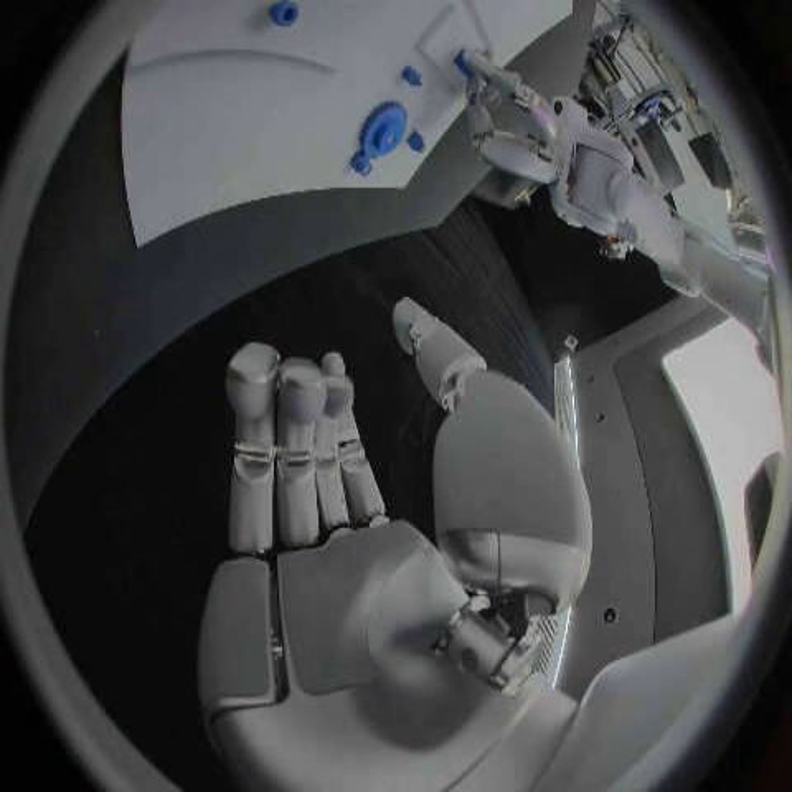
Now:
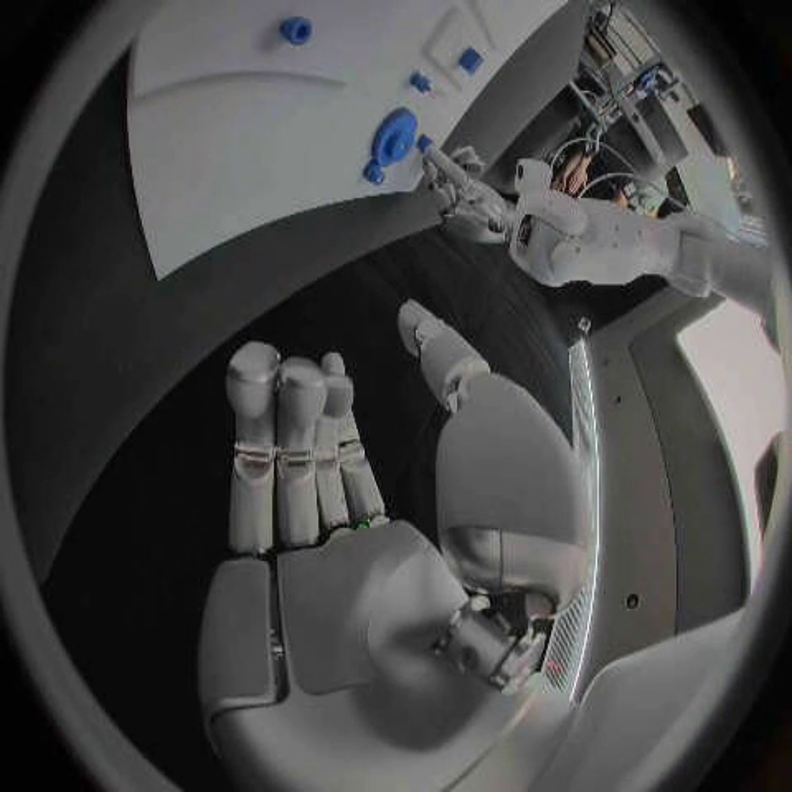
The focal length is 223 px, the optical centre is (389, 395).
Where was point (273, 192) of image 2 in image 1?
[258, 170]
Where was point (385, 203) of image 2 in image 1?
[373, 198]
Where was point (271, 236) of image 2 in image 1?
[255, 215]
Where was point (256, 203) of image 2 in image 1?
[241, 180]
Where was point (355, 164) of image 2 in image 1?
[342, 152]
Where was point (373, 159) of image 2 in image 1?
[361, 149]
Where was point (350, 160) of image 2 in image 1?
[338, 148]
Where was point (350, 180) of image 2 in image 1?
[337, 168]
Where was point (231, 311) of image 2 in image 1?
[212, 287]
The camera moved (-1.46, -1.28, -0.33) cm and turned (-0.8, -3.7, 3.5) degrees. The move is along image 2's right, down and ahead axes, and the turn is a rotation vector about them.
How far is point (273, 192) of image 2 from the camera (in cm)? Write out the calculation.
Same point in image 1: (258, 170)
Lens distortion: too large to triangulate
Depth by eye ≈ 14.1 cm
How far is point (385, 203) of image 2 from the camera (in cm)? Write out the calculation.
Same point in image 1: (373, 198)
Lens distortion: too large to triangulate
Depth by eye ≈ 31.6 cm
